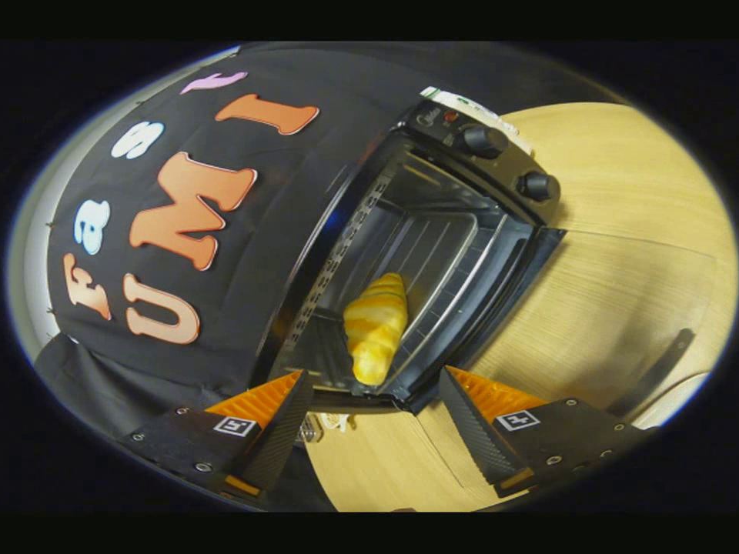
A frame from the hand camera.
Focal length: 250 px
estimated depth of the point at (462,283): 0.229 metres
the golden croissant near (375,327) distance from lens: 0.240 metres
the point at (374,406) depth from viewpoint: 0.247 metres
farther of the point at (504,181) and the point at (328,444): The point at (328,444)
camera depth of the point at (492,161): 0.153 metres
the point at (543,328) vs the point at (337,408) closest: The point at (543,328)
